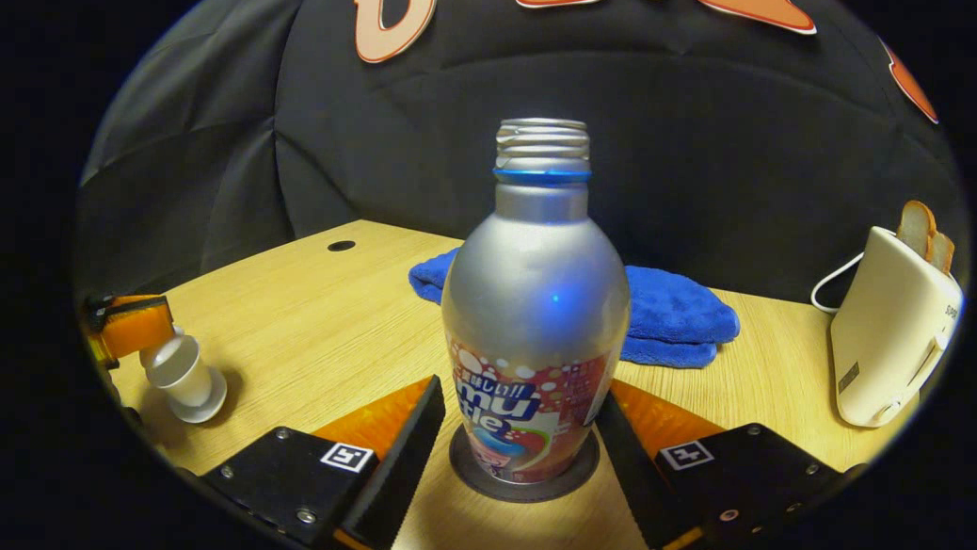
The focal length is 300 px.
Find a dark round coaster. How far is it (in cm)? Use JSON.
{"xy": [576, 470], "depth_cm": 12.3}
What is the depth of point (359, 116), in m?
0.457
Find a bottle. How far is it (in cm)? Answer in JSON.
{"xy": [535, 296], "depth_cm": 7.5}
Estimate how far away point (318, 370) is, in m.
0.200
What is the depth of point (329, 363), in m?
0.211
